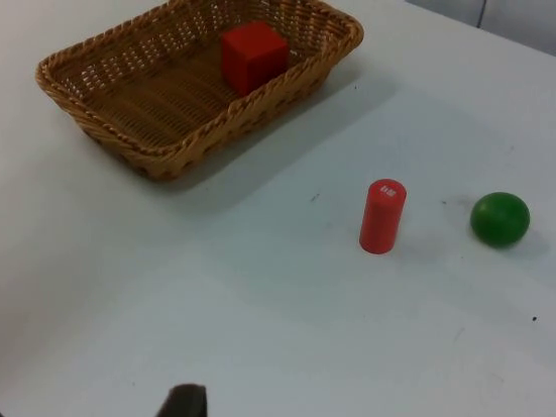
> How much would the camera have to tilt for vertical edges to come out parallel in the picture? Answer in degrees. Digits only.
45
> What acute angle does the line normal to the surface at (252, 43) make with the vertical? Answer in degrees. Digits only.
2
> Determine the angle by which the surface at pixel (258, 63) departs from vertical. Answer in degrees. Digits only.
1
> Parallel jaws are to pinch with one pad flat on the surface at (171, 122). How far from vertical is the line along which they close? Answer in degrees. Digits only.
1
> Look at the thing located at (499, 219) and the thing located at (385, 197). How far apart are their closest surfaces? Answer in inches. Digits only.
2.4
